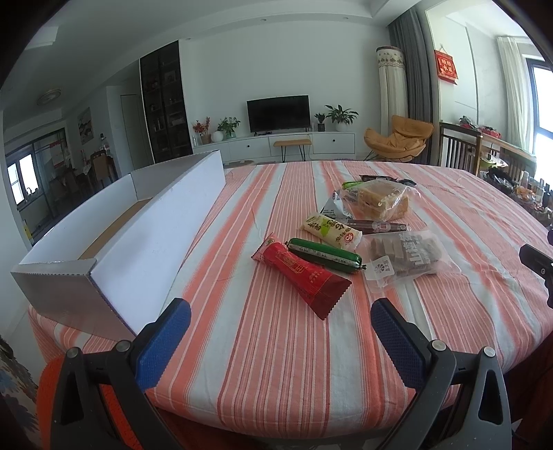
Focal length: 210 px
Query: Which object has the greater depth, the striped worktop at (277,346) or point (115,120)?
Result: point (115,120)
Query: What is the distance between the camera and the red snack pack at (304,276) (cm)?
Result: 20.0
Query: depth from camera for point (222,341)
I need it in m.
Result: 0.173
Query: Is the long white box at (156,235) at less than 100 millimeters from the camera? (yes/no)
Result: No
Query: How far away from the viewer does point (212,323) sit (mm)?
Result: 190
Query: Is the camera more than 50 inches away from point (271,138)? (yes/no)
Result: Yes
